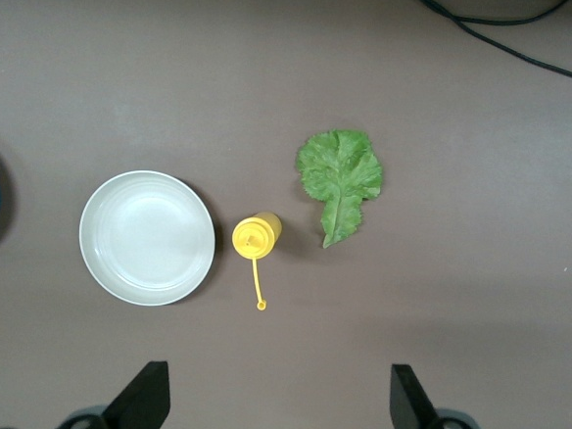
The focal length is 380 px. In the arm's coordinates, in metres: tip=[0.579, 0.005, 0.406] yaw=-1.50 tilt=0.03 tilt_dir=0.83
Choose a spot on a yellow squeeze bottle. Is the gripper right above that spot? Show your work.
Yellow squeeze bottle: pixel (257, 233)
Spot straight below the gripper: (305, 250)
Error right in the image ≈ -0.048 m
Error up in the image ≈ 0.039 m
Image right, in the arm's axes = (cos(yaw), sin(yaw)) = (cos(-1.50), sin(-1.50)) = (0.071, -0.997)
Image up, in the arm's axes = (-sin(yaw), cos(yaw)) = (0.997, 0.071)
Move = error right × image right + error up × image up = -0.048 × (0.071, -0.997) + 0.039 × (0.997, 0.071) = (0.035, 0.051) m
New position = tip + move = (0.579, 0.005) + (0.035, 0.051) = (0.614, 0.056) m
Length of the move = √(0.035² + 0.051²) = 0.062 m
Lined up (within 0.02 m)? 0.062 ≥ 0.02, so no
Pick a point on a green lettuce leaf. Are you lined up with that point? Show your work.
Green lettuce leaf: pixel (339, 166)
Spot straight below the gripper: (305, 250)
Error right in the image ≈ 0.051 m
Error up in the image ≈ 0.120 m
Image right, in the arm's axes = (cos(yaw), sin(yaw)) = (cos(-1.50), sin(-1.50)) = (0.071, -0.997)
Image up, in the arm's axes = (-sin(yaw), cos(yaw)) = (0.997, 0.071)
Move = error right × image right + error up × image up = 0.051 × (0.071, -0.997) + 0.120 × (0.997, 0.071) = (0.123, -0.042) m
New position = tip + move = (0.579, 0.005) + (0.123, -0.042) = (0.702, -0.037) m
Length of the move = √(0.123² + (-0.042)²) = 0.130 m
Lined up (within 0.02 m)? 0.130 ≥ 0.02, so no
